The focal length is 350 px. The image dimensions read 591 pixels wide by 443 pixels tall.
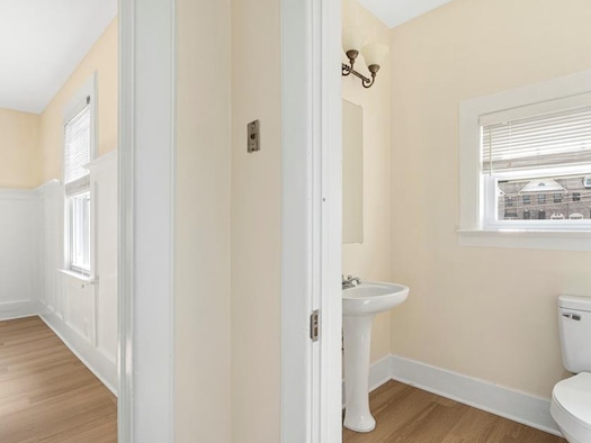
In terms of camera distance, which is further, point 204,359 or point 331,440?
point 204,359

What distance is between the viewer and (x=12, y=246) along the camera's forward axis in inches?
176

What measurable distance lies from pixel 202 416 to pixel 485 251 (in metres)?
1.83

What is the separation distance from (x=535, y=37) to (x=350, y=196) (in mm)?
1401

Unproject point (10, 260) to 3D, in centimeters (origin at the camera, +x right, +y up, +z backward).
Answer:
(-348, -48, -446)

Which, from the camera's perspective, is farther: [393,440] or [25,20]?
[25,20]

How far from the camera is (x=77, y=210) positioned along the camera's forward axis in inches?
143

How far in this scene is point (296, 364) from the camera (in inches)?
41.5

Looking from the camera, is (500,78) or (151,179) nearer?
(151,179)

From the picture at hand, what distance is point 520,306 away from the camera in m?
1.98

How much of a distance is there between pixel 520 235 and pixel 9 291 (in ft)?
17.9

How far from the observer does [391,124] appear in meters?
2.58

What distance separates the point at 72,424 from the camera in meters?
2.16

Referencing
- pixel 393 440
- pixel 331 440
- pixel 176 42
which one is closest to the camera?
pixel 331 440

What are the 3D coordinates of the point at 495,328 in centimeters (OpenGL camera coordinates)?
(124, -67, -207)

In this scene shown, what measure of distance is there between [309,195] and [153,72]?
0.72 meters

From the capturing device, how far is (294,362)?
1.06 meters

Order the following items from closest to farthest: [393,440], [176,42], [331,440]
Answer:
[331,440] → [176,42] → [393,440]

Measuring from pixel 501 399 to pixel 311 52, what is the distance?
222cm

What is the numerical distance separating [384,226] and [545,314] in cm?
111

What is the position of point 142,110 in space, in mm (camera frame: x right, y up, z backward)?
(-521, 380, -1216)

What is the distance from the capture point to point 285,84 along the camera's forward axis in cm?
109

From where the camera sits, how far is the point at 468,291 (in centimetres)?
219
